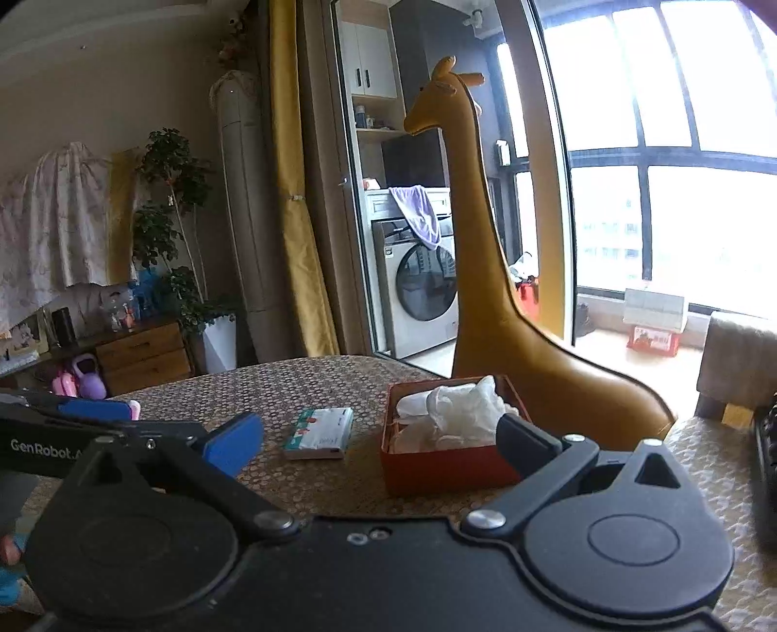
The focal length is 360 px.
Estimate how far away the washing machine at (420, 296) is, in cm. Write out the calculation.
Physical size ~ 68.8 cm
Endpoints: (413, 232), (426, 348)
Size in pixels = sqrt((426 - 413)**2 + (348 - 232)**2) = 117 px
Depth = focal length * physical size / size in pixels = 360 * 68.8 / 117 = 211.7 cm
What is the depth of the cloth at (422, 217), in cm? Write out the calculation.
Physical size ~ 38.4 cm
Endpoints: (405, 187), (438, 245)
Size in pixels = sqrt((438 - 405)**2 + (245 - 187)**2) = 67 px
Depth = focal length * physical size / size in pixels = 360 * 38.4 / 67 = 206.3 cm
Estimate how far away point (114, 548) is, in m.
0.04
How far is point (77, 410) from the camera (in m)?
0.16
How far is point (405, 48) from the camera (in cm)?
199.0
